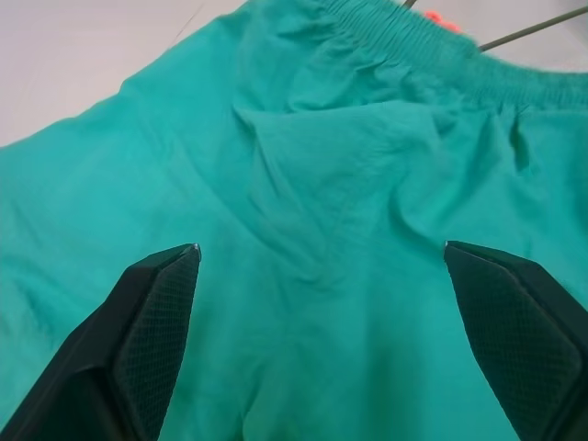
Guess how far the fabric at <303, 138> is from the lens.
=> 19.1 cm
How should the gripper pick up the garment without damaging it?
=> Pinch a raised fold gently
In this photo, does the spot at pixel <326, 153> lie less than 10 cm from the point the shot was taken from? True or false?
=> False
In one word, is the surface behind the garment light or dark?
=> Light
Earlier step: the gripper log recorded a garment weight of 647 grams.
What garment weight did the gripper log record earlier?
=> The gripper log recorded a garment weight of 647 grams.
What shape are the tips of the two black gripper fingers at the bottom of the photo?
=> Tapered with rounded ends
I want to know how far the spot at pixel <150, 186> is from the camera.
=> 19.7 cm
